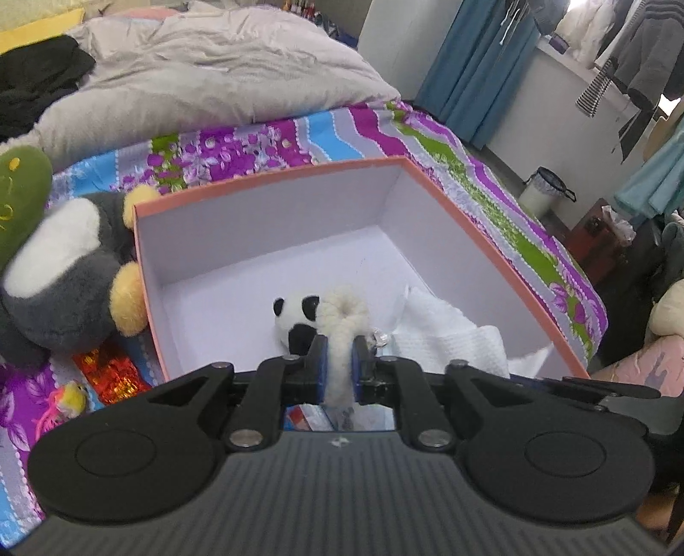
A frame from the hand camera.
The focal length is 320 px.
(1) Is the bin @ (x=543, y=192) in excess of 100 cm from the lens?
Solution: Yes
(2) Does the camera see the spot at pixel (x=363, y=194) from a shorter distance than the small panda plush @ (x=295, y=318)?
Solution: No
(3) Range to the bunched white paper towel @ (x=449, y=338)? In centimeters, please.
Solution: 23.2 cm
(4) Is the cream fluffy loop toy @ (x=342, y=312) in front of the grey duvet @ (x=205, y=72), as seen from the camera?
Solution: Yes
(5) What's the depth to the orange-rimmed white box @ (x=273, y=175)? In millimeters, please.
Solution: 291 mm
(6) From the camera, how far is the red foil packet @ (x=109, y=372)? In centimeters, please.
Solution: 23.4 cm
